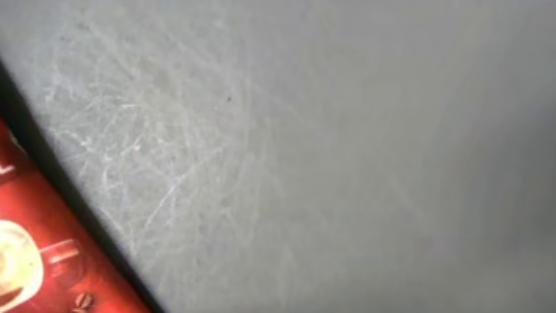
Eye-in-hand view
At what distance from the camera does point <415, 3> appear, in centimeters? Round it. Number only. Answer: 10
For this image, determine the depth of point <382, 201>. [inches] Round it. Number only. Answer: 4
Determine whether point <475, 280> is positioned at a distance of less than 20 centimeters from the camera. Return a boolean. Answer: True
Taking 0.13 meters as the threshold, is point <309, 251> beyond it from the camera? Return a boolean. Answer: False
